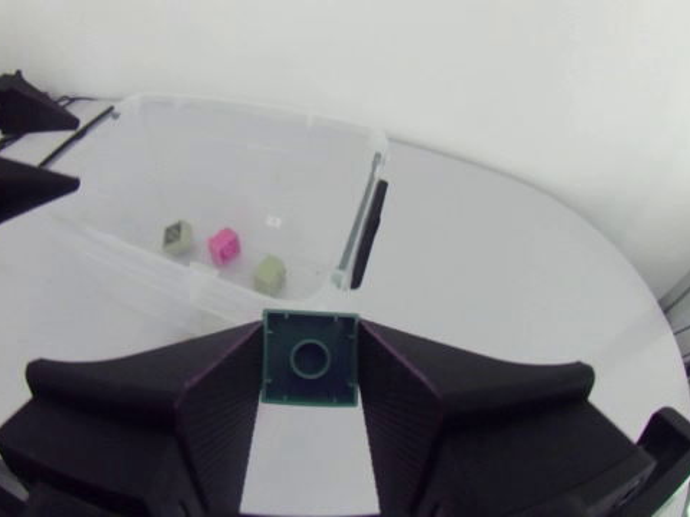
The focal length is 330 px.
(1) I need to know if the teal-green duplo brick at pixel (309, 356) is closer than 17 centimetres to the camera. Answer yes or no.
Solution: yes
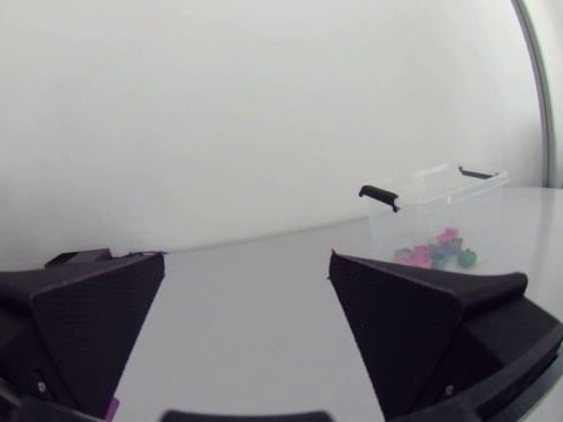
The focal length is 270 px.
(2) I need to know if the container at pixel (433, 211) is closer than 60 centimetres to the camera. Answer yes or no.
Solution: yes
